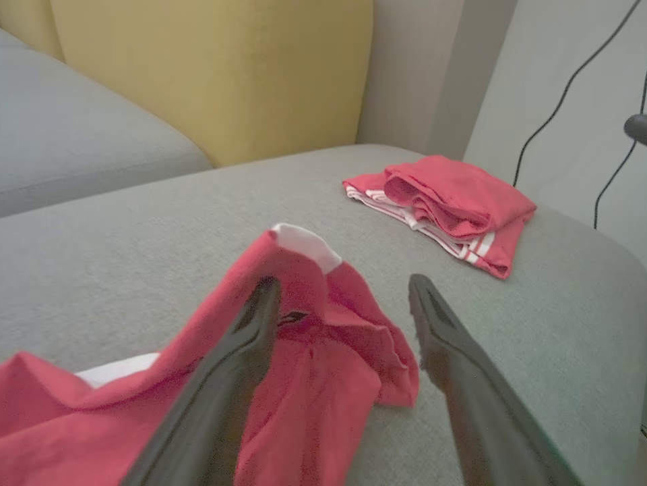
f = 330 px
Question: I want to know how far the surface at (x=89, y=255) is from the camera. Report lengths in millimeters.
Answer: about 255 mm

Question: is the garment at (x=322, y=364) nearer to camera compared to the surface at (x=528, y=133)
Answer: yes

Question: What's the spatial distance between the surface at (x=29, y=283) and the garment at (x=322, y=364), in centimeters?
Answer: about 21.2 cm

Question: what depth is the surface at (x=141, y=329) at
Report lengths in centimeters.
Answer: about 20.1 cm

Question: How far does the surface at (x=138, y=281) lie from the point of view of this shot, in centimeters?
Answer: about 23.5 cm

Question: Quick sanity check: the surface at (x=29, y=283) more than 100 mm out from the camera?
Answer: yes

